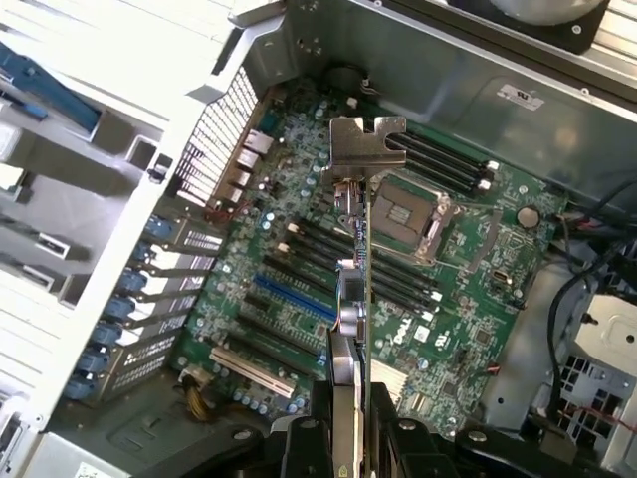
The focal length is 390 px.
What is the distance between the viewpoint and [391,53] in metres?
0.290

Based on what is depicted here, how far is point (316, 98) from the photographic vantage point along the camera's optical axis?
0.396 m

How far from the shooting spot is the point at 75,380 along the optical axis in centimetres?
25.8

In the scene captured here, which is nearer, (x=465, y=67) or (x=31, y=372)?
(x=465, y=67)

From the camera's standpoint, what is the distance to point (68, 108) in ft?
1.137

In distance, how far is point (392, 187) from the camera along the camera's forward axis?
38.2 centimetres

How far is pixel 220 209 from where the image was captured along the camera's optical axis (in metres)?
0.372

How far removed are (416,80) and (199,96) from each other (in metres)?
0.175

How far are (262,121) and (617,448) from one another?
0.395 metres

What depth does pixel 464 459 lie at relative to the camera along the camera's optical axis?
89mm

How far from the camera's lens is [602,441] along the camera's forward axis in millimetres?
288

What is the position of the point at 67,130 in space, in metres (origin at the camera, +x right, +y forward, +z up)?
(-0.250, 0.386, 0.112)

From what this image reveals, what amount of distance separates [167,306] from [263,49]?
0.704 ft

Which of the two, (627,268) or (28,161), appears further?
(627,268)

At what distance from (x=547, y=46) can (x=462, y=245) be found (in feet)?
0.784

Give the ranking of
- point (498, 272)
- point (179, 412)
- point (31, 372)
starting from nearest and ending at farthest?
point (179, 412), point (498, 272), point (31, 372)

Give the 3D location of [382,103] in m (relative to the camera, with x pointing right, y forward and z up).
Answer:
(0.064, 0.387, 0.139)

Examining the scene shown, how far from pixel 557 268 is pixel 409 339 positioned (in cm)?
16.1

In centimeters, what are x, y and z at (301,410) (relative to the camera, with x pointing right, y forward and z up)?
(-1.6, 36.7, -15.7)

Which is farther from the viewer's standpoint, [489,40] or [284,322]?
[284,322]

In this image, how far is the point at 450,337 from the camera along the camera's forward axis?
367 mm

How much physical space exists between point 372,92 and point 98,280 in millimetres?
286

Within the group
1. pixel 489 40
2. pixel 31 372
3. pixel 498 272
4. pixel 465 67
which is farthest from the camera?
pixel 31 372
